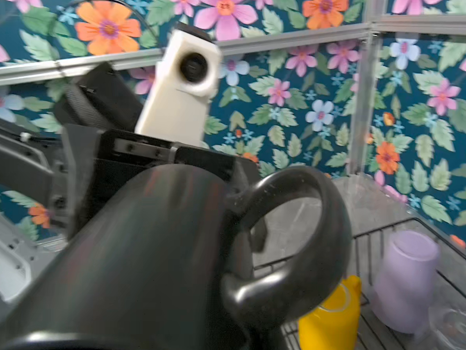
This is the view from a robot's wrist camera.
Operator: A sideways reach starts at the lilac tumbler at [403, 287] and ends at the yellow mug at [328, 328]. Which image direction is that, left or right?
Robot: left
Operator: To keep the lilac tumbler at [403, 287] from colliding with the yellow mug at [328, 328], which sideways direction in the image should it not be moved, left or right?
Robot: left
